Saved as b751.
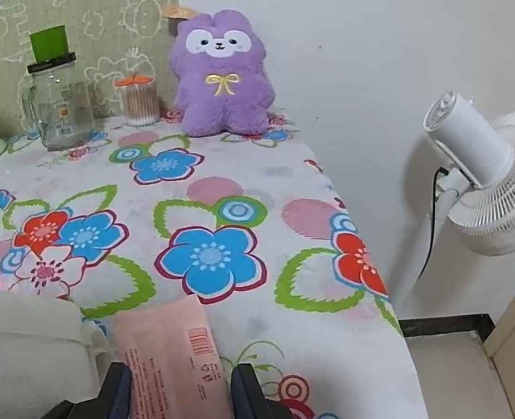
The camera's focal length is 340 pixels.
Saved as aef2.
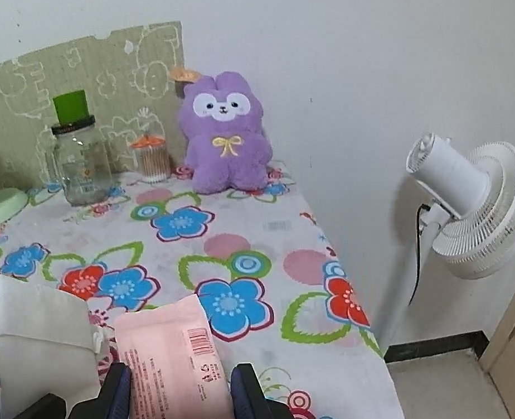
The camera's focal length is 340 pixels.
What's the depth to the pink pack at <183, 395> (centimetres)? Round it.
Approximately 10 centimeters
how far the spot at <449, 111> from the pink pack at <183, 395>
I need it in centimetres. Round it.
Approximately 81 centimeters
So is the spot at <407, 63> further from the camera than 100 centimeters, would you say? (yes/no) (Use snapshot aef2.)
No
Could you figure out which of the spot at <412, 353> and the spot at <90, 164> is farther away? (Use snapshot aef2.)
The spot at <412, 353>
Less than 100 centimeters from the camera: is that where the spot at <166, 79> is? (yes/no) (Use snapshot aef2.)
Yes
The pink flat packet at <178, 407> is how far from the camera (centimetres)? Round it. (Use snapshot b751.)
Approximately 10 centimeters
